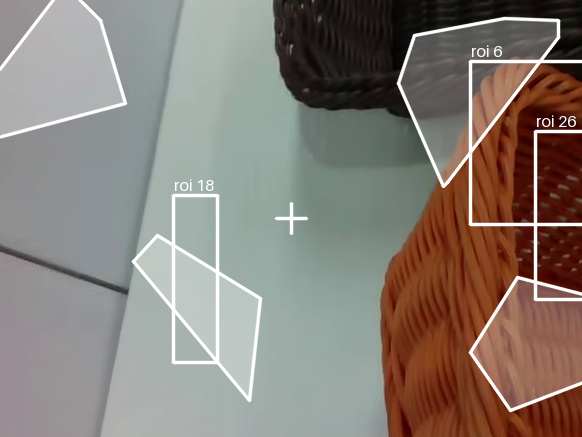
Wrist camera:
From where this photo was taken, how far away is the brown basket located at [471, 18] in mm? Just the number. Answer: 418
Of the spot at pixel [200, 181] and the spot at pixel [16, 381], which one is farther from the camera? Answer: spot at pixel [200, 181]
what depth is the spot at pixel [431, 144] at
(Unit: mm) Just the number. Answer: 427
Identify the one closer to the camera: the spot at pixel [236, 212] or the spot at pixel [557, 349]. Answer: spot at pixel [557, 349]
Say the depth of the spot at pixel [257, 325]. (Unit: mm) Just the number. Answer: 448
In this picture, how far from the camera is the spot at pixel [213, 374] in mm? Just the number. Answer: 452
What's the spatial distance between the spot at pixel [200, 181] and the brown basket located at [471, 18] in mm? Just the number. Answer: 207
